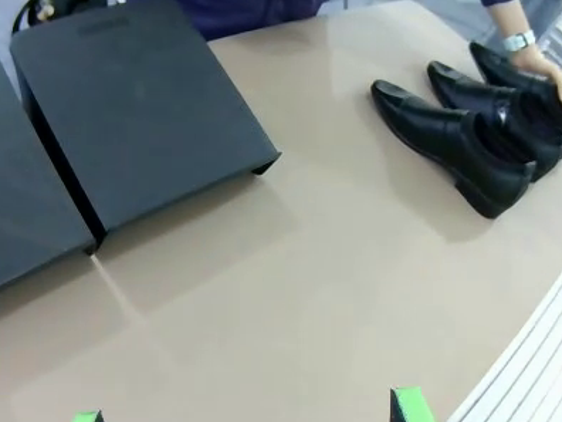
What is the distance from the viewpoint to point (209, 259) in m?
0.529

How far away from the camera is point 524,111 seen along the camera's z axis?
2.484ft

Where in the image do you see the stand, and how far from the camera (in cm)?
[142, 104], 51.1 cm

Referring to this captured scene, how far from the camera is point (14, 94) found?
452 millimetres

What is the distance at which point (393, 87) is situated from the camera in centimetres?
77.1

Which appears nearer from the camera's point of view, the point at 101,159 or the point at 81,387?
the point at 81,387

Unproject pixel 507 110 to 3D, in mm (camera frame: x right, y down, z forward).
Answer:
(359, -166, 760)

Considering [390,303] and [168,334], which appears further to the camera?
[390,303]

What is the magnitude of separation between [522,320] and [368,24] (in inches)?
23.57

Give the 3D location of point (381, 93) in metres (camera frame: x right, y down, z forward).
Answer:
(0.151, -0.179, 0.757)

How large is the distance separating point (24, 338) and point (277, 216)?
305 millimetres

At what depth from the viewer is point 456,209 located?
69.7 cm

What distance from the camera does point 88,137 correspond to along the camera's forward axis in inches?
18.54

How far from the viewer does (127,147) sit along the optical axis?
485 mm

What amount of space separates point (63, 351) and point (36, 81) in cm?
26.7

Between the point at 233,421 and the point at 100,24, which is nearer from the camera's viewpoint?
the point at 233,421

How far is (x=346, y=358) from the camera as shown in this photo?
50.9cm

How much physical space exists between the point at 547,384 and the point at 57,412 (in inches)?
28.65
